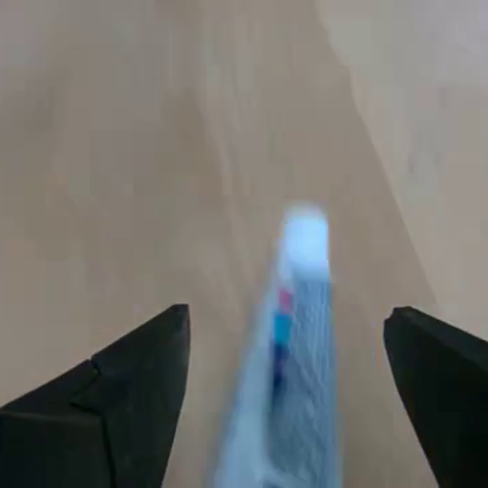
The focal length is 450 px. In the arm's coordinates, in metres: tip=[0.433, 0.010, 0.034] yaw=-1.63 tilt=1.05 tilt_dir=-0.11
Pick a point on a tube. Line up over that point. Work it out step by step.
Tube: pixel (294, 340)
Going straight down, the gripper lands at: (271, 380)
Offset right in the image ≈ 0.007 m
Offset up in the image ≈ 0.013 m
Image right, in the arm's axes = (cos(yaw), sin(yaw)) = (cos(-1.63), sin(-1.63)) = (-0.059, -0.998)
Image up, in the arm's axes = (-sin(yaw), cos(yaw)) = (0.998, -0.059)
Move = offset right · image right + offset up · image up = 0.007 · (-0.059, -0.998) + 0.013 · (0.998, -0.059) = (0.013, -0.008) m
New position = tip + move = (0.433, 0.010) + (0.013, -0.008) = (0.446, 0.002) m
Length of the move = √(0.013² + (-0.008)²) = 0.015 m
Lined up to begin with (within 0.02 m)? 0.015 < 0.02, so yes
